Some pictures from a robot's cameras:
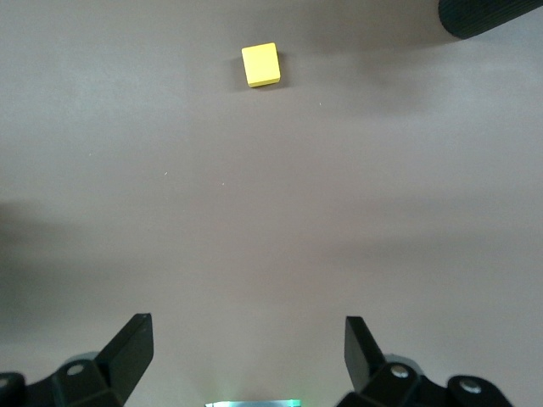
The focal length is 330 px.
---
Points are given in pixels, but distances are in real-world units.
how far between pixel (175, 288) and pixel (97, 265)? 14.8 centimetres
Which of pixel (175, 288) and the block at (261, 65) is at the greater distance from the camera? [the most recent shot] pixel (175, 288)
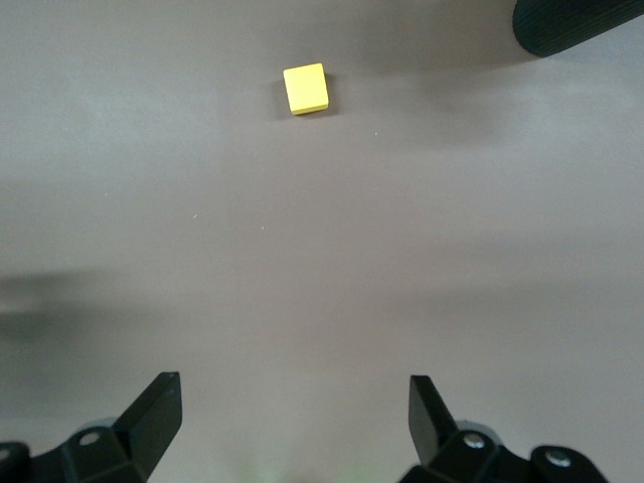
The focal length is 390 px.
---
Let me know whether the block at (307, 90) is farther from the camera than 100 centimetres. no
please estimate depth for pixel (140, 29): 51.4 centimetres
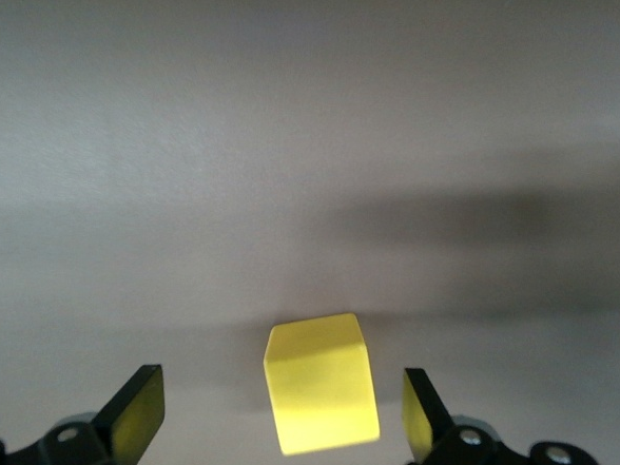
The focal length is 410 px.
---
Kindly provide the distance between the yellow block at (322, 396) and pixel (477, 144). 15.8 centimetres
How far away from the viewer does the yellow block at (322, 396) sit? 19.3 centimetres
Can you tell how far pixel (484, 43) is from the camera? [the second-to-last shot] 52.3 centimetres
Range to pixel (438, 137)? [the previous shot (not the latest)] 54.8 centimetres
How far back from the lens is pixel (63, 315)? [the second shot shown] 59.4 centimetres
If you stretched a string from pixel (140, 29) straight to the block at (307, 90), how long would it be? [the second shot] 24.4 centimetres
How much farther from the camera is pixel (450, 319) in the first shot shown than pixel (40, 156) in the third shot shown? 40.3 centimetres
